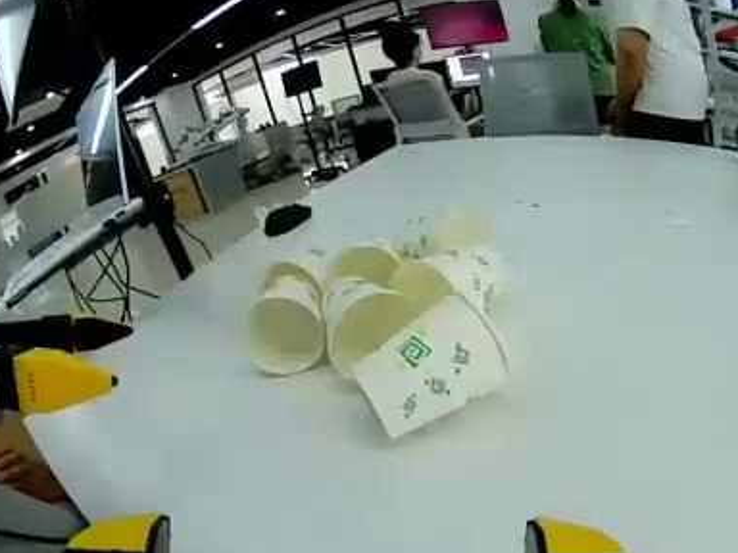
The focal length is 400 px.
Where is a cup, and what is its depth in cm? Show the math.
Pixel: (442, 361)
Opposite edges: (371, 403), (493, 329)
Apparent span = √((493 - 371)² + (403 - 329)²) = 143 px
Physical span ≈ 8.3 cm
Depth = focal length × physical span / apparent span = 400 × 8.3 / 143 = 23.2 cm
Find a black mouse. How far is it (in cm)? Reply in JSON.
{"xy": [289, 217], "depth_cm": 70.0}
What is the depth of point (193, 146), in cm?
466.7
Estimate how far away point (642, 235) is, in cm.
37.6
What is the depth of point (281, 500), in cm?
24.0
